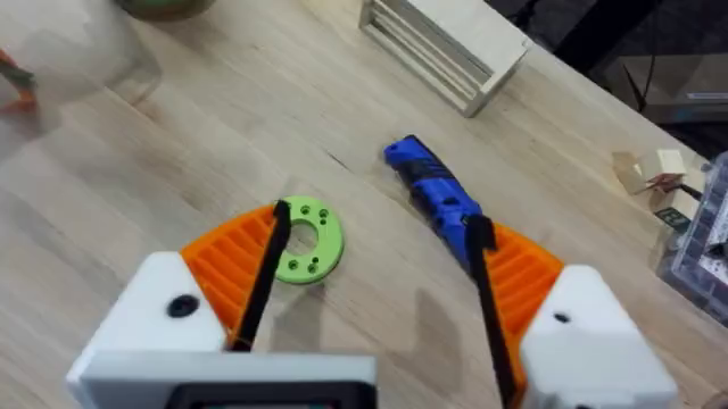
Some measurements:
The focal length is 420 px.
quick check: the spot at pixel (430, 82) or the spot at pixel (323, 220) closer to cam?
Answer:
The spot at pixel (323, 220).
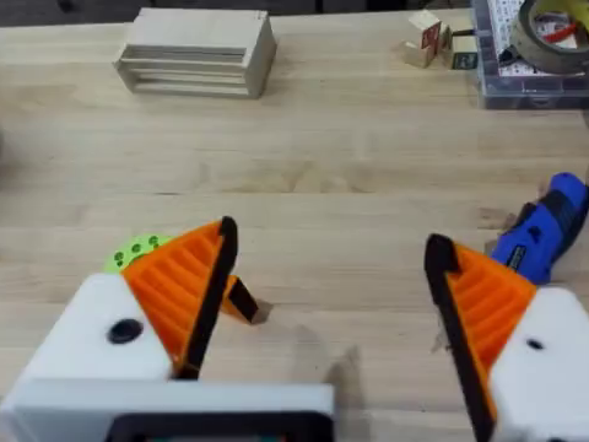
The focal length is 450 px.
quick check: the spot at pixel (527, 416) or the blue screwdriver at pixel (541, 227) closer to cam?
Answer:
The spot at pixel (527, 416).
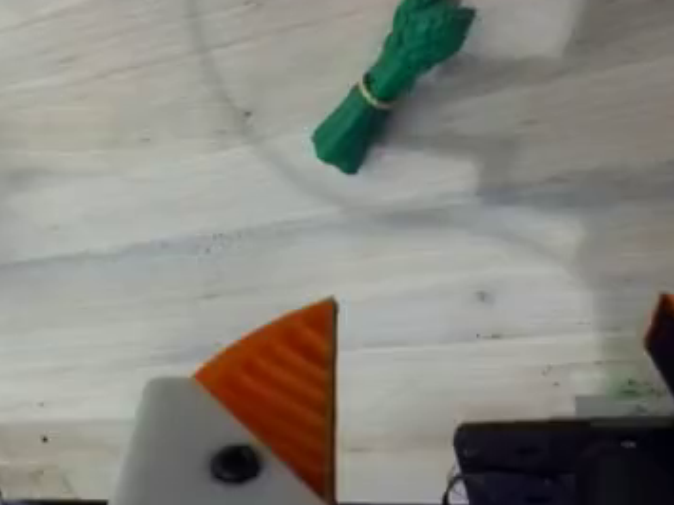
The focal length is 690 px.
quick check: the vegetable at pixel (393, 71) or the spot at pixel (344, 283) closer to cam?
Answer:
The vegetable at pixel (393, 71).
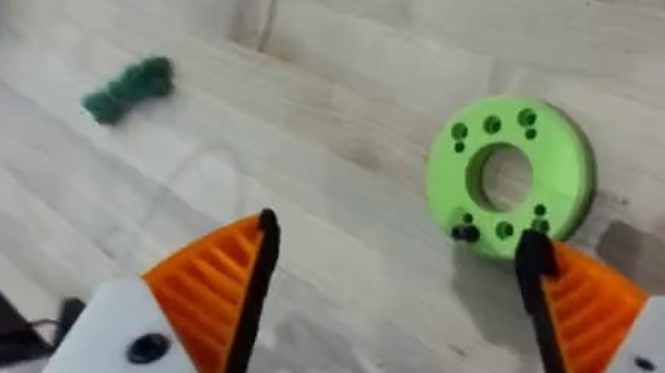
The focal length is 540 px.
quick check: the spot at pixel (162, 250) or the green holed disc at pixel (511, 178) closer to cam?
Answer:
The green holed disc at pixel (511, 178).
